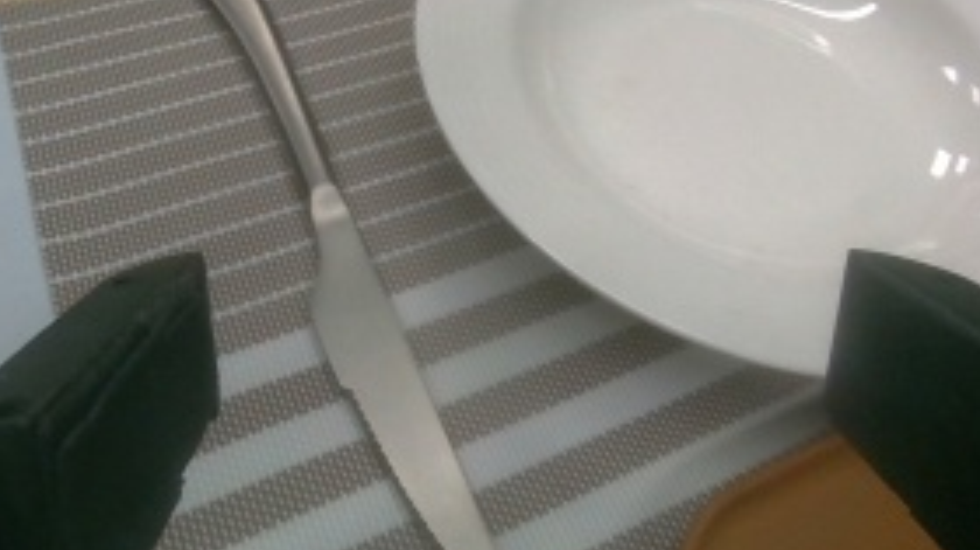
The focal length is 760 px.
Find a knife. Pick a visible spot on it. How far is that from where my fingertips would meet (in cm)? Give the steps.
Where the fingertips would meet: at (513, 292), depth ~ 11.4 cm
Knife: at (383, 348), depth ~ 19.7 cm
Forward = object depth - fingertip depth = 19.7 - 11.4 = 8.3 cm
Right of the fingertips ~ -2.6 cm
Down from the fingertips ~ 2.0 cm
Straight-line distance = sqrt(forward**2 + right**2 + down**2) = sqrt(8.3**2 + (-2.6)**2 + 2.0**2) = 8.9 cm
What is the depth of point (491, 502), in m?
0.18
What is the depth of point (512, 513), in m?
0.18
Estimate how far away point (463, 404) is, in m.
0.19
